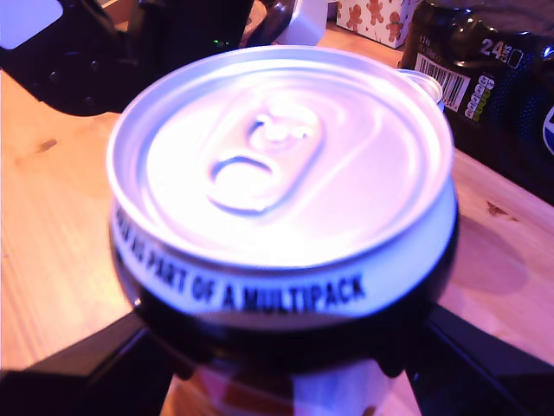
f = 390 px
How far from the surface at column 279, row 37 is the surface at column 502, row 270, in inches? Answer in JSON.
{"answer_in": 9.3}
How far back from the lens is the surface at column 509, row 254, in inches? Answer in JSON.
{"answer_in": 12.2}
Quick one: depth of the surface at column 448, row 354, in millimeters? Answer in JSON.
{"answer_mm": 93}
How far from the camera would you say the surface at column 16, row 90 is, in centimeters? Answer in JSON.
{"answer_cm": 52.6}
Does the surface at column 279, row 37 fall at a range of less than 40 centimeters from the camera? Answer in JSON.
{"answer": true}
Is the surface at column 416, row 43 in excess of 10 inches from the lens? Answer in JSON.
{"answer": true}
